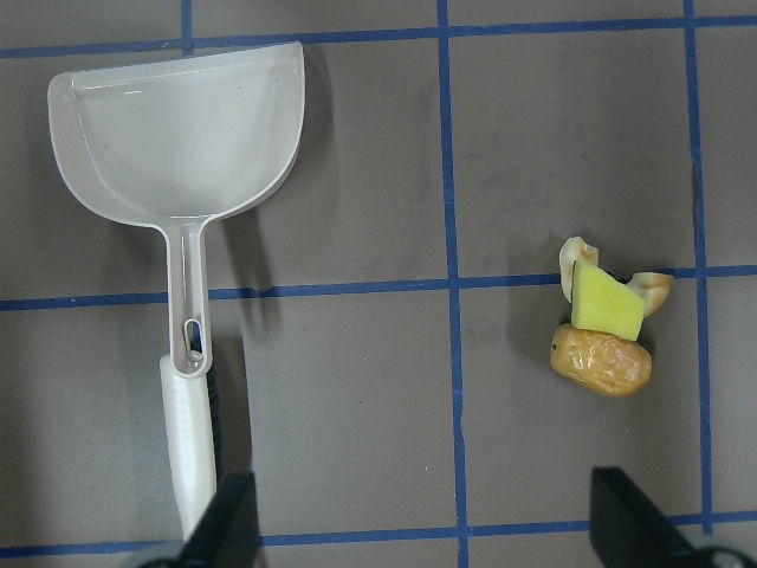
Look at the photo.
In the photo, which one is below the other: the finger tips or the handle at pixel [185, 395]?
the finger tips

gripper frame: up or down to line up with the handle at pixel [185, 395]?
down

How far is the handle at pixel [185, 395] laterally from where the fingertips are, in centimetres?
left: 18.0 centimetres

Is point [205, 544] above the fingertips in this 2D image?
no

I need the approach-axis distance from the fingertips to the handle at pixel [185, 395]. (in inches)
roughly 11.7 inches

